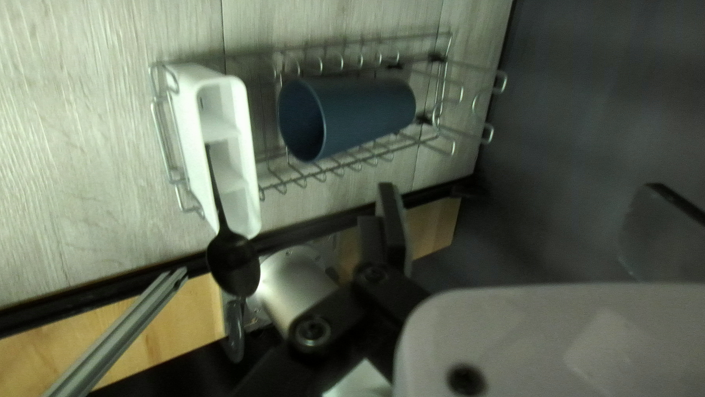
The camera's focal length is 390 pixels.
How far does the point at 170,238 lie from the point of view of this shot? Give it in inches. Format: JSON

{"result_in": 17.8}

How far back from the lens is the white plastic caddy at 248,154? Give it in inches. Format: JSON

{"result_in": 13.9}

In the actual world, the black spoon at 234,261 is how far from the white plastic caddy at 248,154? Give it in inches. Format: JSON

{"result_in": 3.8}

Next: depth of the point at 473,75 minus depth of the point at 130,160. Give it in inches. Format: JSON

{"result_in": 9.4}

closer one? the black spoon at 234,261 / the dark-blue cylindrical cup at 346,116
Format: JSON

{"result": "black spoon"}

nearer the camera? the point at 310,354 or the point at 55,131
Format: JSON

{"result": "point at 310,354"}

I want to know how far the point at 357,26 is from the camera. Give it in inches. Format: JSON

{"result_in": 18.6}

